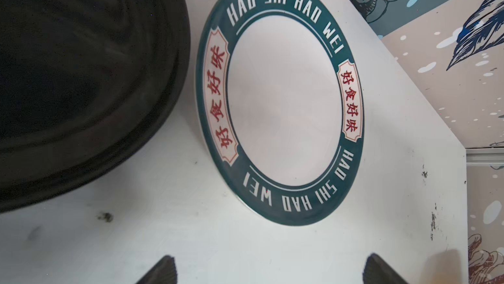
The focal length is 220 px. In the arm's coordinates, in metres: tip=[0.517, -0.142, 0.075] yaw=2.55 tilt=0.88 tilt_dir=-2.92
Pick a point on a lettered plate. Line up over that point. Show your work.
Lettered plate: at (282, 102)
Going straight down, the gripper lands at: (208, 236)
Offset right in the image ≈ 0.057 m
Offset up in the image ≈ 0.090 m
Image right, in the arm's axes = (cos(yaw), sin(yaw)) = (cos(2.55), sin(2.55)) = (-0.830, 0.558)
Image up, in the arm's axes = (-sin(yaw), cos(yaw)) = (-0.558, -0.830)
Move = offset right × image right + offset up × image up = 0.057 × (-0.830, 0.558) + 0.090 × (-0.558, -0.830) = (-0.098, -0.043) m
New position = tip + move = (0.517, -0.142) + (-0.098, -0.043) = (0.419, -0.185) m
Distance to move = √((-0.098)² + (-0.043)²) = 0.107 m
Lined up to begin with (within 0.02 m)? 0.107 ≥ 0.02, so no
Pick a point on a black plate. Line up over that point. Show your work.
Black plate: at (60, 67)
Going straight down, the gripper lands at: (208, 236)
Offset right in the image ≈ -0.074 m
Offset up in the image ≈ 0.079 m
Image right, in the arm's axes = (cos(yaw), sin(yaw)) = (cos(2.55), sin(2.55)) = (-0.830, 0.558)
Image up, in the arm's axes = (-sin(yaw), cos(yaw)) = (-0.558, -0.830)
Move = offset right × image right + offset up × image up = -0.074 × (-0.830, 0.558) + 0.079 × (-0.558, -0.830) = (0.017, -0.107) m
New position = tip + move = (0.517, -0.142) + (0.017, -0.107) = (0.534, -0.249) m
Distance to move = √(0.017² + (-0.107)²) = 0.108 m
Lined up to begin with (within 0.02 m)? 0.108 ≥ 0.02, so no
